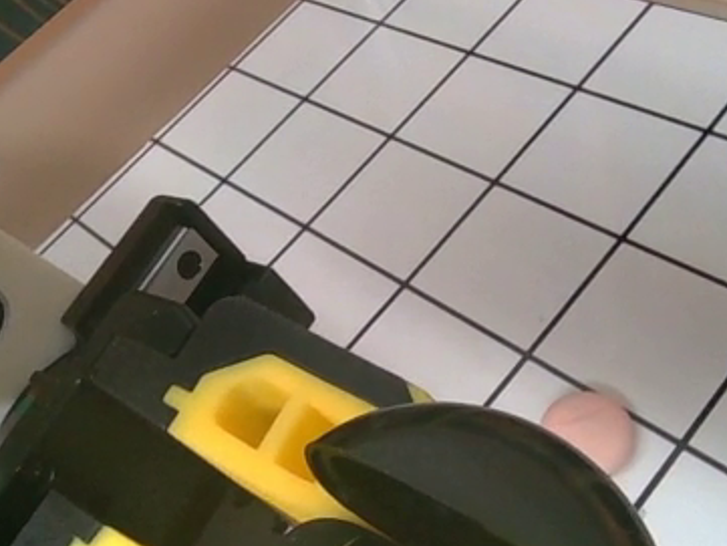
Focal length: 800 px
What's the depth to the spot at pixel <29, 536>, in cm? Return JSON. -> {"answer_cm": 12.6}
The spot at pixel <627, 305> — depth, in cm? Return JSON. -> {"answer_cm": 48.4}
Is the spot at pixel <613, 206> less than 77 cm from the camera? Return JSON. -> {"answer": true}
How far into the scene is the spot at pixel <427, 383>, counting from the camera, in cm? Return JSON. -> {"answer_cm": 49.1}
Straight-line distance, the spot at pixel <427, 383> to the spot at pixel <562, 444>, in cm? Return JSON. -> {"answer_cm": 40.2}
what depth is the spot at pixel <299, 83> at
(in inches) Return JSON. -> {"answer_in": 27.4}
